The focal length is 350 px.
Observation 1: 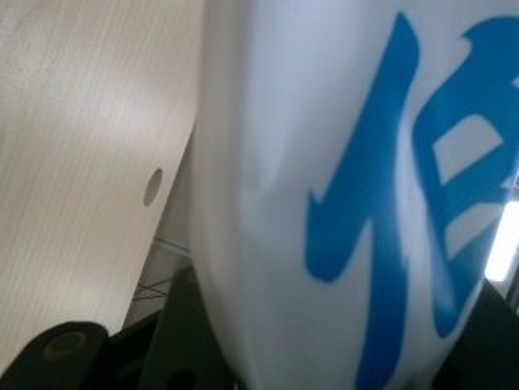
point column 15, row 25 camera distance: 16 cm.
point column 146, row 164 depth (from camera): 38 cm.
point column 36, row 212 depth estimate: 22 cm.
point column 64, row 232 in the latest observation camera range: 26 cm.
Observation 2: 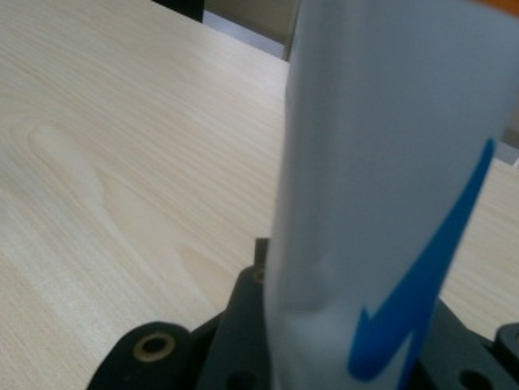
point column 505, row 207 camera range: 30 cm.
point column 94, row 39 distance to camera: 41 cm.
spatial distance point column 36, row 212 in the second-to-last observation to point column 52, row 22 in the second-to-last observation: 11 cm.
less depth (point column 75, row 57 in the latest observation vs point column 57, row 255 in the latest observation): Point column 57, row 255 in the latest observation.
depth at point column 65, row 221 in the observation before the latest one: 26 cm.
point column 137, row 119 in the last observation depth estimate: 29 cm.
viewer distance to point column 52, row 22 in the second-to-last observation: 18 cm.
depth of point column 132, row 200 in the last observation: 22 cm.
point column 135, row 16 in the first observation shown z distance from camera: 25 cm.
